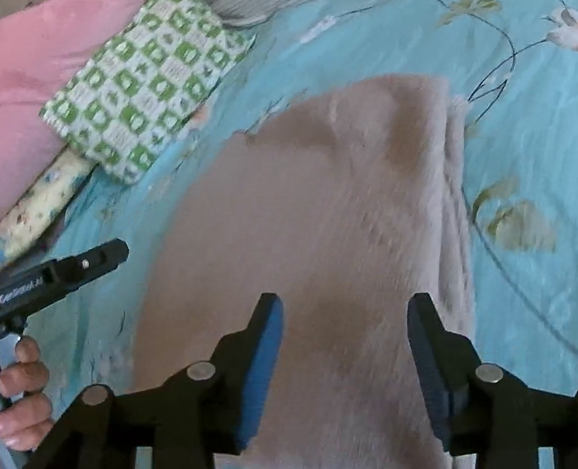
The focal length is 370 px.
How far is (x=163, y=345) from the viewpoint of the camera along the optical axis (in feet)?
0.703

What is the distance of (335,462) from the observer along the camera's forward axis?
132 mm

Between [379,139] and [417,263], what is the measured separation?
8.7 cm

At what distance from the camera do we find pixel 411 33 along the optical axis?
1.110 ft

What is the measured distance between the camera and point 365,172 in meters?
0.197

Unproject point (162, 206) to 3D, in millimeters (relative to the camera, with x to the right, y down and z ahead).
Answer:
(-163, -34, 457)

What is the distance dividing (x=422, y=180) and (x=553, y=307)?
0.092m

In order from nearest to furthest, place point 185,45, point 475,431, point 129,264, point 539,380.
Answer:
point 475,431 → point 539,380 → point 129,264 → point 185,45

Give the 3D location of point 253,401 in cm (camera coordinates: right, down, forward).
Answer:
(-1.0, 4.0, 8.3)

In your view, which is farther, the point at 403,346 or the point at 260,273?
the point at 260,273

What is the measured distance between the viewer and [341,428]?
137 millimetres

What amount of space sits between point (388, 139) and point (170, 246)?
174 mm

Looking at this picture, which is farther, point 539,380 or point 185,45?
point 185,45

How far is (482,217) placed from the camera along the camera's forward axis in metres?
0.192

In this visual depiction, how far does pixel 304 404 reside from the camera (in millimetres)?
151

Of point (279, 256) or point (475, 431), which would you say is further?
point (279, 256)

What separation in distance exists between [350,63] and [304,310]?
31.3 centimetres

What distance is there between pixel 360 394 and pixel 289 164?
0.159 meters

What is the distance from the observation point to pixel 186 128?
552mm

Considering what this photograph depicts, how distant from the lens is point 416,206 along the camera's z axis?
0.165 meters

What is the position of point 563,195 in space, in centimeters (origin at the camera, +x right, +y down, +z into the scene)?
(15.3, -2.1, 16.7)

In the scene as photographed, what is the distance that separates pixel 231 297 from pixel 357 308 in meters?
0.077

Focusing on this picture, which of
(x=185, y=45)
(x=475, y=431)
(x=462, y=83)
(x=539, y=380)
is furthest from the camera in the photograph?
(x=185, y=45)
